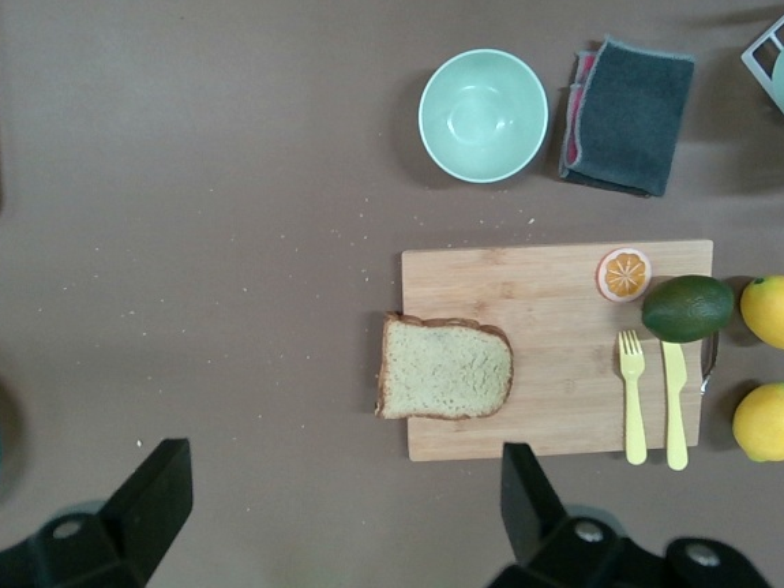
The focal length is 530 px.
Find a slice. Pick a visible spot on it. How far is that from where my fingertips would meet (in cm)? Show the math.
Where the fingertips would meet: pixel (351, 455), depth ≈ 16.4 cm
Slice: pixel (447, 369), depth ≈ 55.6 cm
Ahead = object depth - fingertip depth = 55.6 - 16.4 = 39.2 cm
Right of the fingertips ≈ 7.5 cm
Down from the fingertips ≈ 5.2 cm
Straight-line distance = √(ahead² + right² + down²) = √(39.2² + 7.5² + 5.2²) = 40.2 cm
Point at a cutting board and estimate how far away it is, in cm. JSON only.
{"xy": [539, 294], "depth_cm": 56.1}
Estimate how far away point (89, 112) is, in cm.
53.5
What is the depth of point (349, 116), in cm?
53.9
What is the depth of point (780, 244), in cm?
56.8
